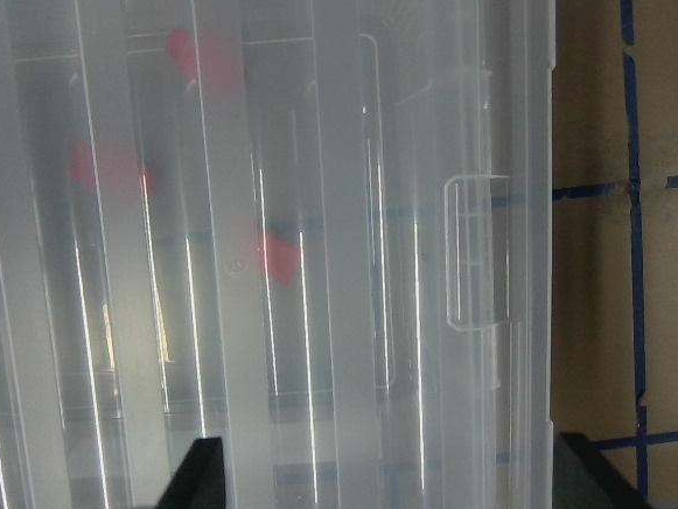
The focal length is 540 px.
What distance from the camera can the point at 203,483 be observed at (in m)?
0.126

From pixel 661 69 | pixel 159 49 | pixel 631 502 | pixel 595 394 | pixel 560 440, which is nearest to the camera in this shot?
pixel 631 502

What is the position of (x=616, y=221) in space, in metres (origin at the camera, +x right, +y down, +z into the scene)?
(0.248, -0.030, 0.475)

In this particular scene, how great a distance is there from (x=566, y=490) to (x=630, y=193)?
407mm

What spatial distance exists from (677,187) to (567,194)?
0.319 feet

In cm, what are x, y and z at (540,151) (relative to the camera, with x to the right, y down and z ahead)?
(10.9, -5.6, 28.9)

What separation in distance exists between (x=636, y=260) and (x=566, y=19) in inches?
8.69

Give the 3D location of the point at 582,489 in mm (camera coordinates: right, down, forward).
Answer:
(58, 56, 126)

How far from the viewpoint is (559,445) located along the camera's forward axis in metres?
0.142

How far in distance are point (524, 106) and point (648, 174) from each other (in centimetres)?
25.3

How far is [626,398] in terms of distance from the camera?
0.500 meters

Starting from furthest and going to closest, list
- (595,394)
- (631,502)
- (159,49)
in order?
1. (595,394)
2. (159,49)
3. (631,502)

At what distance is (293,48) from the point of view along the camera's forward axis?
1.222ft

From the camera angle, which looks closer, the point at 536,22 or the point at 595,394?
the point at 536,22

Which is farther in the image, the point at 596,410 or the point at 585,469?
the point at 596,410

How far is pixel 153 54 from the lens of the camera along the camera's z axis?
14.51 inches

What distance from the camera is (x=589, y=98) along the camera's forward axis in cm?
45.9

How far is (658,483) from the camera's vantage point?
51.3 cm

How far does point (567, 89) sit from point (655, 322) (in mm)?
227

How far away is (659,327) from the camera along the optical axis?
0.489 m

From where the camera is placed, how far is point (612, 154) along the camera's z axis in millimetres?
466

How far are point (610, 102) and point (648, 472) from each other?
0.350 m

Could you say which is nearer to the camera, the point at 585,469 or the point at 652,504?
the point at 585,469
